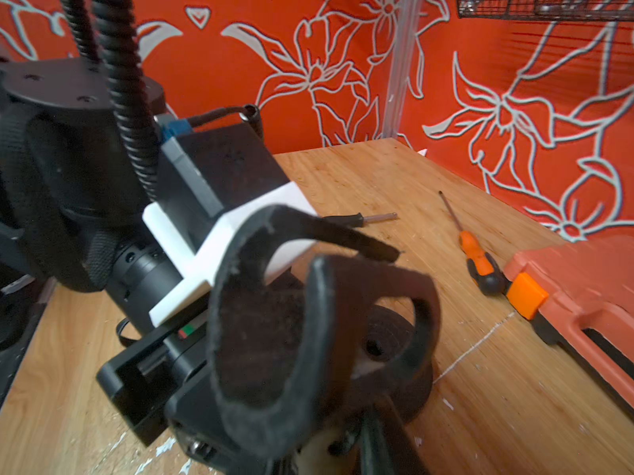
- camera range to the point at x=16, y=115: 4.3in
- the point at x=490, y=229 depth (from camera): 17.1in
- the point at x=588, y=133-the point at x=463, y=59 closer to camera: The point at x=588, y=133
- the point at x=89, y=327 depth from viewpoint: 11.6in
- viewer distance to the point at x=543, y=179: 18.2in
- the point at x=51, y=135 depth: 4.6in
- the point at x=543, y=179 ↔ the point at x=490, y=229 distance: 5.8in
